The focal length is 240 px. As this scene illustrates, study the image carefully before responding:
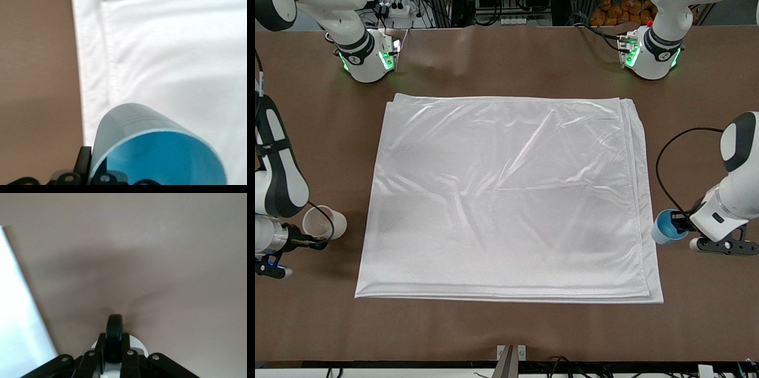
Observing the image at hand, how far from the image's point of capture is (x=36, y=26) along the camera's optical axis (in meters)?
0.35

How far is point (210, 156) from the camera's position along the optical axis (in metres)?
0.15

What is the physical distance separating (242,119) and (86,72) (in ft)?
0.87

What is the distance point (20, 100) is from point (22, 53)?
0.240 feet

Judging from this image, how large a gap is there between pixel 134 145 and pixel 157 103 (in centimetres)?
17.8

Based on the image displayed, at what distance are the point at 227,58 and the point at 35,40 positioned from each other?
0.30 m

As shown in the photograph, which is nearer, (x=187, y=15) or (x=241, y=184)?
(x=187, y=15)

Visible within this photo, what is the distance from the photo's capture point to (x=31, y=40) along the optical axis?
1.155ft

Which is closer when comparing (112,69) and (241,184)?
(112,69)

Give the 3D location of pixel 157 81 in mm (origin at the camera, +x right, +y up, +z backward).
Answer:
(53, 18, -377)

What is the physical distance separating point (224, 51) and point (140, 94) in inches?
5.88

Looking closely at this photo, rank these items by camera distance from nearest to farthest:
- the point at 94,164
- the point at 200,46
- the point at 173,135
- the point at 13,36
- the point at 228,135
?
the point at 94,164, the point at 173,135, the point at 13,36, the point at 200,46, the point at 228,135

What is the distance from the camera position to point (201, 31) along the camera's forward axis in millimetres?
372

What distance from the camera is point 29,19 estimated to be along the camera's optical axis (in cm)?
34.7

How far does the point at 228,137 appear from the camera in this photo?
1.319ft

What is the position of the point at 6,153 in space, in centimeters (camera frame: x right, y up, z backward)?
(-19.0, -9.8, -37.4)

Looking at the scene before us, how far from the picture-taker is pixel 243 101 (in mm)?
395

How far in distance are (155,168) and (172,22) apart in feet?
0.80

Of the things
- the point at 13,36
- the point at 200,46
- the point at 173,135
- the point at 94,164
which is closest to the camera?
the point at 94,164

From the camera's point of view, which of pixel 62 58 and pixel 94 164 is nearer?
pixel 94 164

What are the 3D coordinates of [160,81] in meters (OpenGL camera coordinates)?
(0.058, 0.018, -0.378)

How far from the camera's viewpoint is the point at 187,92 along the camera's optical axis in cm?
38.5

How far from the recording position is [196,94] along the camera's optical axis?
0.39 meters
